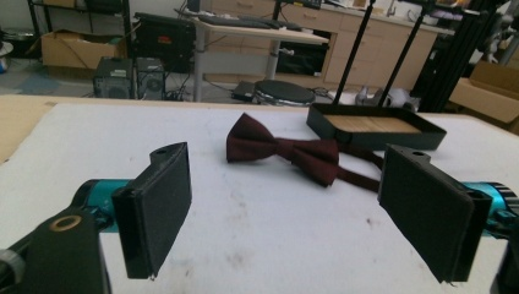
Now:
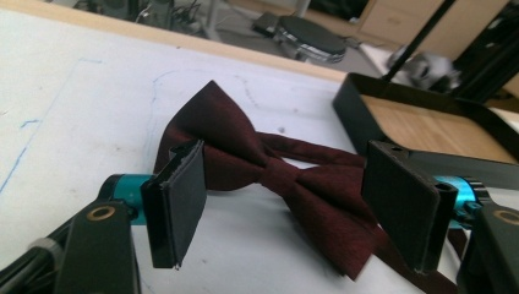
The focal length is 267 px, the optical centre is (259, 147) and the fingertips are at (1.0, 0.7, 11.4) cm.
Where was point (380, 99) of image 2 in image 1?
[335, 115]
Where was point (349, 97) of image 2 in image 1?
[314, 116]
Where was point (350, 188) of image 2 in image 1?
[320, 145]
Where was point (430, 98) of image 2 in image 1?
[367, 109]
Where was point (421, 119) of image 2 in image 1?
[363, 122]
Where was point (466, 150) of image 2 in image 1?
[388, 130]
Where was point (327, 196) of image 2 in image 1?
[309, 152]
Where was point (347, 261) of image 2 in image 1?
[326, 178]
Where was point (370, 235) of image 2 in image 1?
[335, 167]
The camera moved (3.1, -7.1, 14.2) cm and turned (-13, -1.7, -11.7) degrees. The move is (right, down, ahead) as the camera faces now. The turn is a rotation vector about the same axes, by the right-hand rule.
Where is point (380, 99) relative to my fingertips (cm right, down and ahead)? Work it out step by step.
In image 1: (335, 115)
Lens distortion: small
With the camera's turn undone = (335, 115) rotated by (13, 1.7, 11.7) degrees = (359, 69)
Shift in y = 69 - 99 = -30 px
Pixels from centre = 69 - 147 = -78 px
Depth = (focal length * move down - pixels from centre * move ahead) / shift = (267 * (-7.1) - (-78) * 14.2) / (-30) = (-1895.7 - (-1107.6)) / (-30) = -788.1 / (-30) = 26.3 cm
Right of the camera = (x - centre x) * depth / focal length = (380 - 259) * 26.3 / 267 = 11.9 cm
Down from the camera = (y - centre y) * depth / focal length = (99 - 147) * 26.3 / 267 = -4.7 cm
Offset = (right, down, depth) - fingertips = (11.9, -4.7, 26.3) - (1.0, 0.7, 11.4) = (10.9, -5.4, 14.9) cm
Between the fingers? no
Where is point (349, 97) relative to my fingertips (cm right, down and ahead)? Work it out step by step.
In image 1: (314, 116)
Lens distortion: small
With the camera's turn undone = (314, 116) rotated by (13, 1.7, 11.7) degrees = (337, 65)
Shift in y = 65 - 97 = -32 px
Pixels from centre = 65 - 147 = -82 px
Depth = (focal length * move down - pixels from centre * move ahead) / shift = (267 * (-7.1) - (-82) * 14.2) / (-32) = (-1895.7 - (-1164.4)) / (-32) = -731.3 / (-32) = 22.9 cm
Right of the camera = (x - centre x) * depth / focal length = (349 - 259) * 22.9 / 267 = 7.7 cm
Down from the camera = (y - centre y) * depth / focal length = (97 - 147) * 22.9 / 267 = -4.3 cm
Offset = (right, down, depth) - fingertips = (7.7, -4.3, 22.9) - (1.0, 0.7, 11.4) = (6.7, -5.0, 11.5) cm
Between the fingers? no
